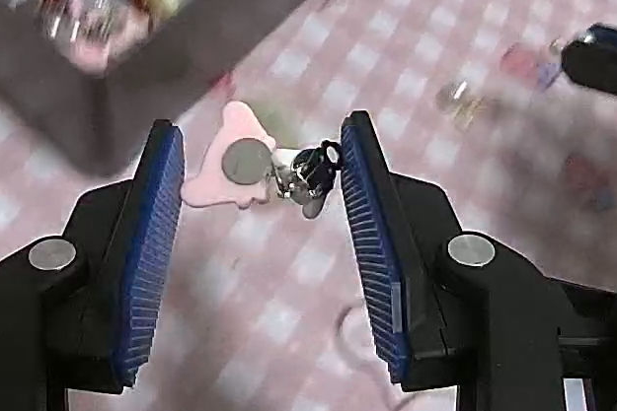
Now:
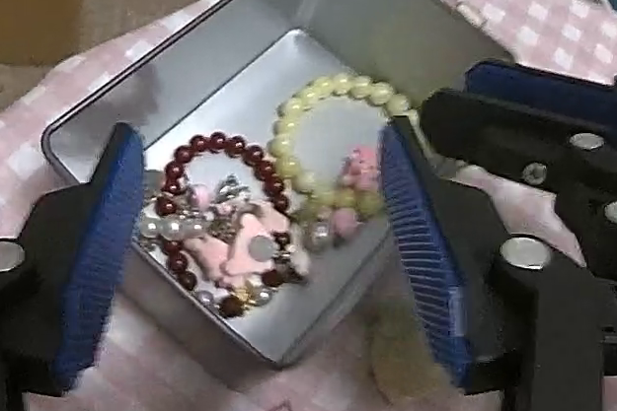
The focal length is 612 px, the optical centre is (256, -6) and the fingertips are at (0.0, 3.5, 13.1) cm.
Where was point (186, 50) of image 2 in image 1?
out of view
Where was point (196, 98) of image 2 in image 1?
out of view
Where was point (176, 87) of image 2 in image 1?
out of view
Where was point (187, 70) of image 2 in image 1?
out of view
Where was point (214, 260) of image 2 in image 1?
[86, 59]
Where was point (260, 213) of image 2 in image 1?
[127, 23]
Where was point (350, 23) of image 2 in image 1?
out of view
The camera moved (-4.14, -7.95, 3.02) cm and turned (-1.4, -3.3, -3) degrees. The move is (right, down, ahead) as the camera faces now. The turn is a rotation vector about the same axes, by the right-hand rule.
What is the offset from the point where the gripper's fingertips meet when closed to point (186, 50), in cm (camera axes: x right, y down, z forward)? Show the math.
In image 1: out of view, so can't triangulate
Estimated depth ≈ 20.5 cm
Right of the camera = (x − centre x) × depth / focal length = (186 − 256) × 20.5 / 612 = -2.3 cm
Down from the camera = (y − centre y) × depth / focal length = (50 − (-6)) × 20.5 / 612 = 1.9 cm
From the fingertips = (right, down, depth) − fingertips = (-2.3, 1.9, 20.5) − (0.0, 3.5, 13.1) = (-2.3, -1.6, 7.4) cm
Would closing now pinch that exact spot? no
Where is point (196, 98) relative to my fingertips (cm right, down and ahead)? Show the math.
In image 1: out of view, so can't triangulate
Estimated depth ≈ 24.6 cm
Right of the camera = (x − centre x) × depth / focal length = (196 − 256) × 24.6 / 612 = -2.4 cm
Down from the camera = (y − centre y) × depth / focal length = (98 − (-6)) × 24.6 / 612 = 4.2 cm
From the fingertips = (right, down, depth) − fingertips = (-2.4, 4.2, 24.6) − (0.0, 3.5, 13.1) = (-2.4, 0.7, 11.5) cm
Would closing now pinch that exact spot? no
